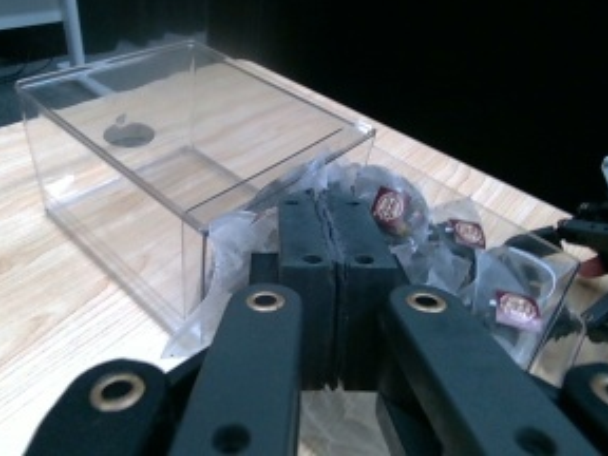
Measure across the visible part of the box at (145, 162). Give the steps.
True size ≈ 18.5 cm
Edges: (68, 232), (249, 71)
Apparent size = sqrt((249 - 68)^2 + (232 - 71)^2) = 242 px
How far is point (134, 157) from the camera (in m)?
0.408
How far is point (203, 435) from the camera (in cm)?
4.8
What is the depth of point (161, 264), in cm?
26.0
